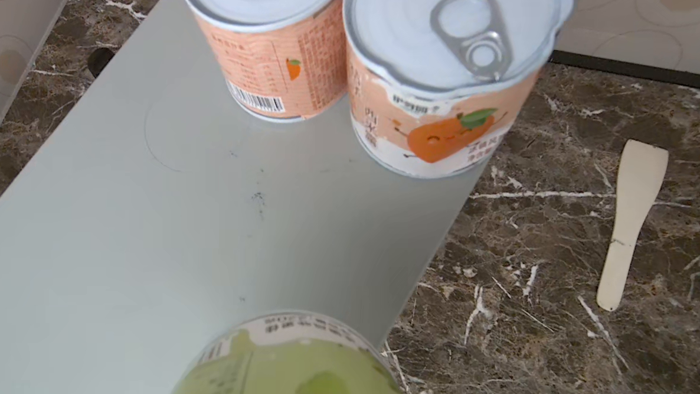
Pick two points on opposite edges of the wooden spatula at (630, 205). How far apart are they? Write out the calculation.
True span ~ 21.3 cm
Edges: (600, 307), (649, 145)
Apparent span = sqrt((649 - 600)**2 + (307 - 145)**2) = 169 px
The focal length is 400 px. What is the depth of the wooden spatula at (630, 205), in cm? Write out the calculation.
Distance = focal length * true span / apparent span = 400 * 21.3 / 169 = 50.4 cm
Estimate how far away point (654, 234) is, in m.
0.484
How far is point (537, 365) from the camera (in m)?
0.464
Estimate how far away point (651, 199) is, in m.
0.494
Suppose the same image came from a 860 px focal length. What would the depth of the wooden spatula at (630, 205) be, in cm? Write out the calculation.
Distance = focal length * true span / apparent span = 860 * 21.3 / 169 = 108.4 cm
